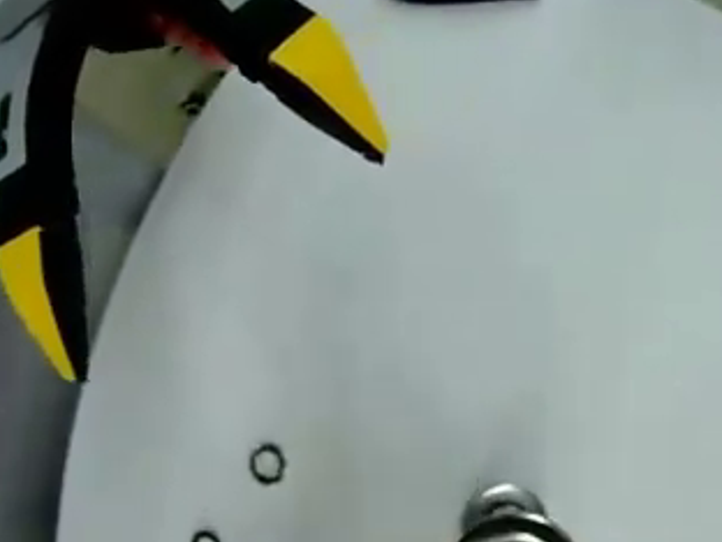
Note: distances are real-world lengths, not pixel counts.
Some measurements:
**Question:** What's the as-the-crow-flies distance from pixel (653, 12) to pixel (535, 184)?
**Answer:** It's about 199 mm.

**Question:** Give me the range from the camera to pixel (653, 12).
**Answer:** Roughly 285 mm.

**Question:** How much further from the lens than pixel (535, 184) is pixel (510, 52)?
**Answer:** Approximately 37 mm.

